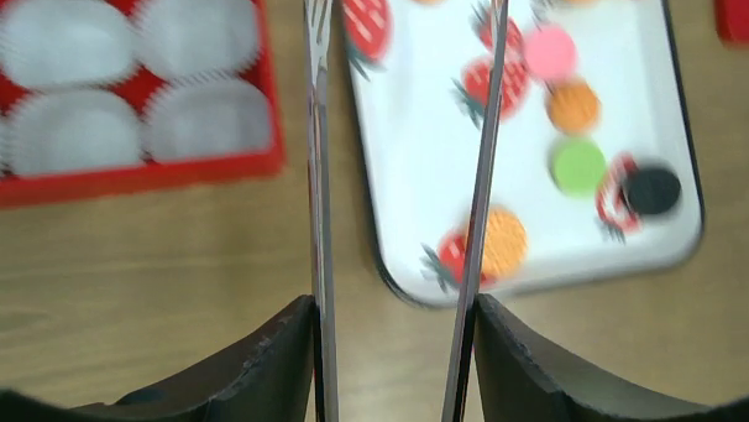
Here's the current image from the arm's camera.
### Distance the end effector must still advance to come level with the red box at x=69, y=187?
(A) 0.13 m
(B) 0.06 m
(A) 0.13 m

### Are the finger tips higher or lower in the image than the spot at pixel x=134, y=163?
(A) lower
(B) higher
(A) lower

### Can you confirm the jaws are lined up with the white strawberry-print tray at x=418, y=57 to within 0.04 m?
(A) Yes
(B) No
(B) No

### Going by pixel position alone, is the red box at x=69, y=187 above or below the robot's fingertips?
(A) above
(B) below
(A) above

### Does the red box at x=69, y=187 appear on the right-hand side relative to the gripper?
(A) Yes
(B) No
(B) No

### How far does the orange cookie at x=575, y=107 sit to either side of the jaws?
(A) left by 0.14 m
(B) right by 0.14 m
(B) right by 0.14 m

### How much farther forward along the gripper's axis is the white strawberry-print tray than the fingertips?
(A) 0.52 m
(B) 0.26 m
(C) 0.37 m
(B) 0.26 m

